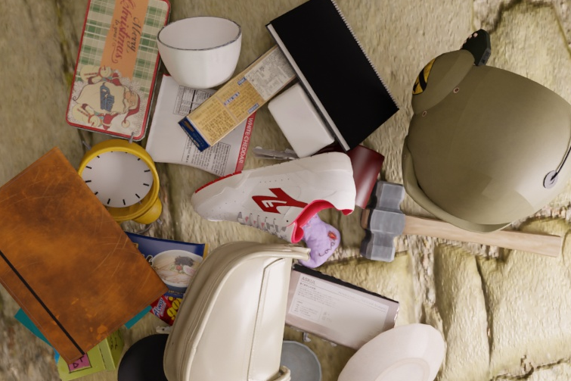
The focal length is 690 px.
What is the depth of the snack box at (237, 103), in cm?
98.0
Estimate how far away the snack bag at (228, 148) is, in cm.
100.7
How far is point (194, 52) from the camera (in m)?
0.924
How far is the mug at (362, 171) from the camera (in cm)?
102.5
